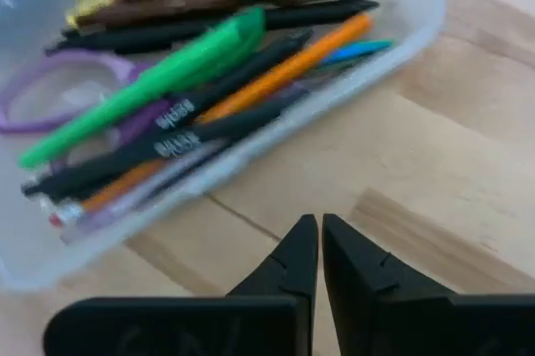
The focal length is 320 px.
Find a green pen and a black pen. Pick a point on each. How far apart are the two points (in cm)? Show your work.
Green pen: pixel (187, 65), depth: about 14.4 cm
Black pen: pixel (145, 39), depth: about 15.8 cm
Difference in the image plane: about 3.2 cm
Depth difference = 15.8 - 14.4 = 1.4 cm
Straight-line distance = sqrt(difference in the image plane^2 + depth difference^2) = sqrt(3.2^2 + 1.4^2) = 3.5 cm
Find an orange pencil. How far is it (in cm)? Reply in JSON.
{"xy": [354, 28], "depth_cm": 14.3}
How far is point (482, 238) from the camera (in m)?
0.137
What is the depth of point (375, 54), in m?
0.147
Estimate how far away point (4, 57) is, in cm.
17.3
